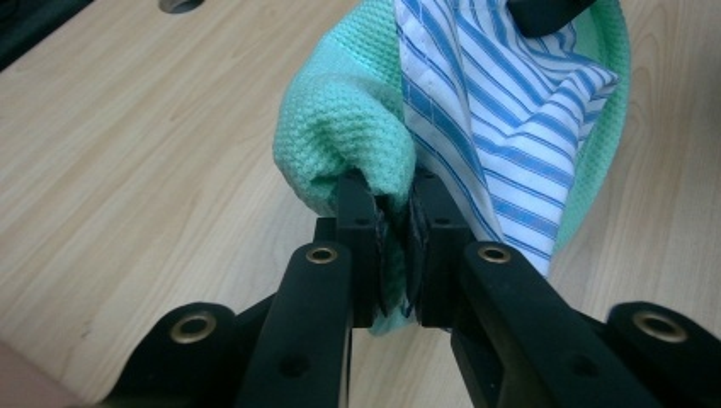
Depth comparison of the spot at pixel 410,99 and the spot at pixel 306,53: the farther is the spot at pixel 306,53.
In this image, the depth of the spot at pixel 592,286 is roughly 20cm.
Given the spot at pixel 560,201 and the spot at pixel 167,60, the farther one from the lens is the spot at pixel 167,60.
